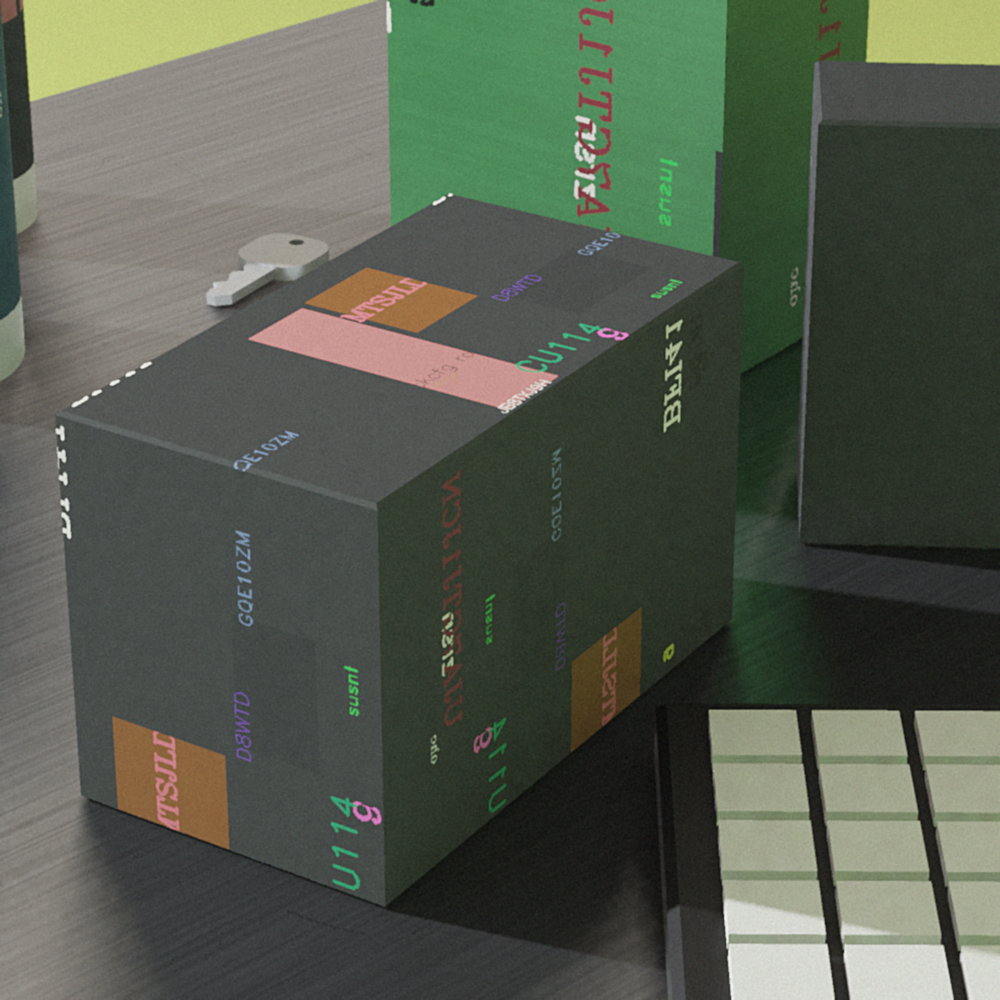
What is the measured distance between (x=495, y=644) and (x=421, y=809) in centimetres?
3.3

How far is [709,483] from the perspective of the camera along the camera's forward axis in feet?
2.140

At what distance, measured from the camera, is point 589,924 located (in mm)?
580

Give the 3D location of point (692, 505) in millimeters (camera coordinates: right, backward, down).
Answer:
(38, -648, 1)

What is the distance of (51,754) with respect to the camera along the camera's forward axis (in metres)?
0.631

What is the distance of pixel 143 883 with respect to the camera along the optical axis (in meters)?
0.591

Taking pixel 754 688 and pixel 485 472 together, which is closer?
pixel 485 472

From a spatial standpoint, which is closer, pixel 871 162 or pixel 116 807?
pixel 116 807

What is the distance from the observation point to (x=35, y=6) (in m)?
3.151

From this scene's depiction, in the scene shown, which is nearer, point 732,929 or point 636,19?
point 732,929

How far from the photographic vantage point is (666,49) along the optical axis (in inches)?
29.53

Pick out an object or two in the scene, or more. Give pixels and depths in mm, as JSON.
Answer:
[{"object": "key", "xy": [269, 265], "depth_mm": 837}]

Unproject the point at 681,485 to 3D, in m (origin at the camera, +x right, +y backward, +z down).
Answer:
(0.035, -0.642, -0.003)

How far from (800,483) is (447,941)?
0.175m

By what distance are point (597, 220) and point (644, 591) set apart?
0.164 metres

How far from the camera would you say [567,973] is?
566 mm

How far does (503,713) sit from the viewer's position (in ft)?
1.978

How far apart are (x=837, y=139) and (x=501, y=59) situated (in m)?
0.137
